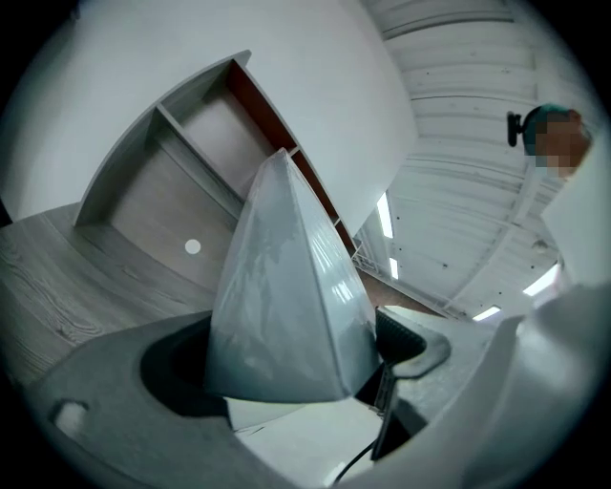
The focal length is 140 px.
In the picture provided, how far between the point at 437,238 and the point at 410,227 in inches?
20.96

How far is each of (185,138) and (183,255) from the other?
36.5 cm

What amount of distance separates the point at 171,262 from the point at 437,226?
3043 millimetres

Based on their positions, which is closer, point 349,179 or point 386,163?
point 349,179

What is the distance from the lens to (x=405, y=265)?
11.557 feet

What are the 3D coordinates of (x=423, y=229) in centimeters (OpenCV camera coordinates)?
(213.9, -21.4, 218.5)

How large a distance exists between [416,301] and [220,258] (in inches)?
222.30

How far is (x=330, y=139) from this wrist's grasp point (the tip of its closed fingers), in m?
0.69

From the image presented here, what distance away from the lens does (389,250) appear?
11.406ft

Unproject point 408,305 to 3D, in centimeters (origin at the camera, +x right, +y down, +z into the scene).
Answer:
(344.3, 213.5, 400.5)

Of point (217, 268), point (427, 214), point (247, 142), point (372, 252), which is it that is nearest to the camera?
point (247, 142)

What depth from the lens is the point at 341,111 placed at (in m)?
0.54

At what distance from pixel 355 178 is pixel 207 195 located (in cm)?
70.7

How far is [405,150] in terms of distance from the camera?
1.00 meters

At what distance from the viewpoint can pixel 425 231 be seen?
7.131 ft

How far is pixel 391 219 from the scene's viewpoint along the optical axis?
2.07 metres

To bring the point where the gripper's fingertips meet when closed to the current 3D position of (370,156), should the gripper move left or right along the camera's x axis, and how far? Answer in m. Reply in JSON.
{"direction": "right", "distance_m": 0.389}

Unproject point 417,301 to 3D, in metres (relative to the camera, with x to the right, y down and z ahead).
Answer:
(3.738, 1.993, 3.887)

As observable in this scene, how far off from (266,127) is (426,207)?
97.61 inches

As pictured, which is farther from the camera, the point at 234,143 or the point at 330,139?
the point at 330,139

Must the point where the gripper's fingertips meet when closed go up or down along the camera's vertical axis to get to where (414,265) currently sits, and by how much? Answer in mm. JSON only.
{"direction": "down", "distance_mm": 547}

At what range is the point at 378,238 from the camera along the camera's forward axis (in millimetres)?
3455

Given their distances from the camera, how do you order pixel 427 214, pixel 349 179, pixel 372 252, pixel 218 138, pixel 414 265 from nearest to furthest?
pixel 218 138 < pixel 349 179 < pixel 427 214 < pixel 414 265 < pixel 372 252

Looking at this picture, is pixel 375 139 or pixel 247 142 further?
pixel 375 139

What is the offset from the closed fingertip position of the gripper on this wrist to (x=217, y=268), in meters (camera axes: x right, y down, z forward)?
(-0.326, 0.046, 0.361)

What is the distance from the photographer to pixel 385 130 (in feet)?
2.50

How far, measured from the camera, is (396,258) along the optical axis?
3534mm
